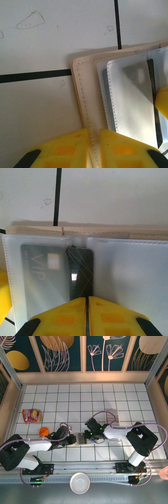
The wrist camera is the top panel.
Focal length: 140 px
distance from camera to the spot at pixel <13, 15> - 71 mm
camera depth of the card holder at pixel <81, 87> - 91 mm
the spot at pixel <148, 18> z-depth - 128 mm
